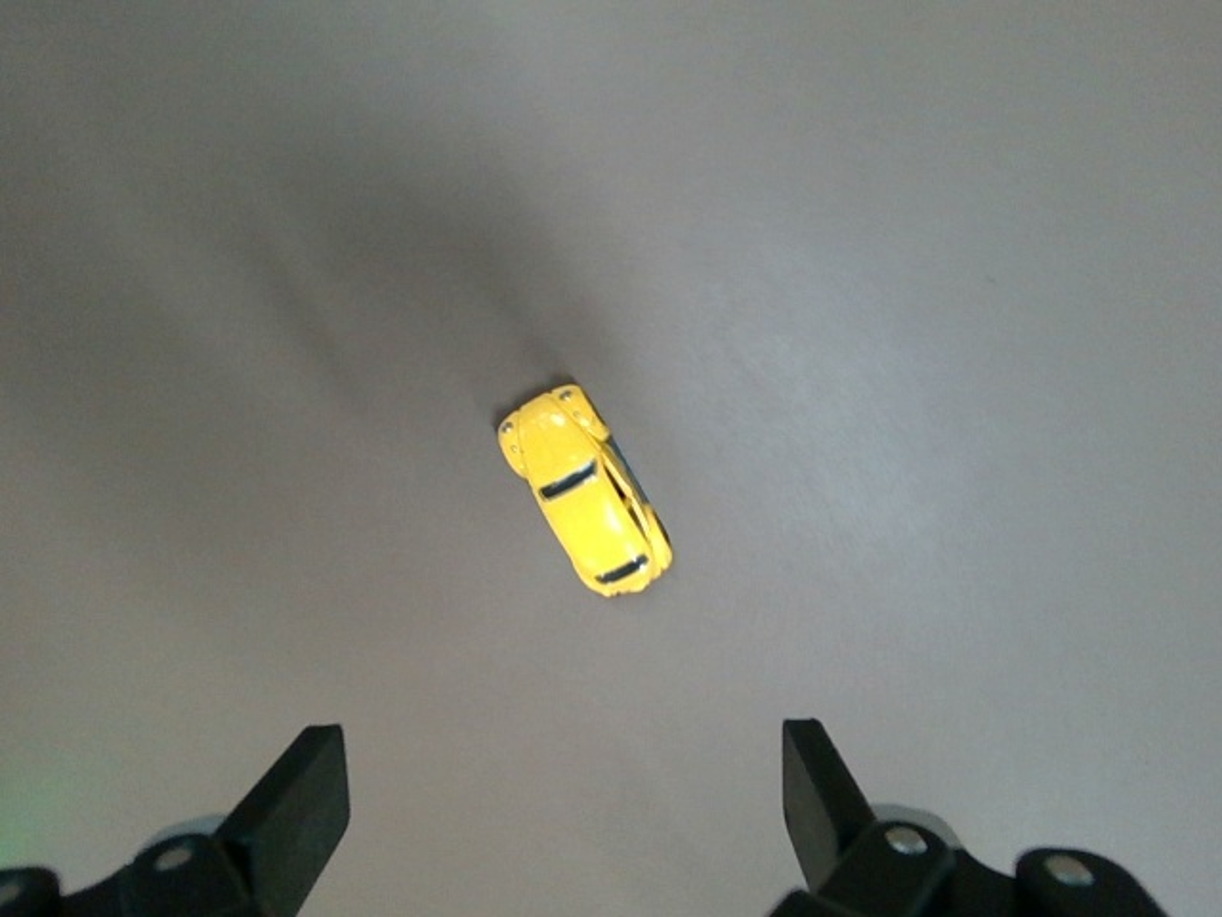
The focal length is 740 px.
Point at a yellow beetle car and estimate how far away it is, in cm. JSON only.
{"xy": [558, 444], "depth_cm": 32.5}
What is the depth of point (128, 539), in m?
0.378
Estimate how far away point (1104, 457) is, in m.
0.349
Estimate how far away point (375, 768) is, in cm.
40.5
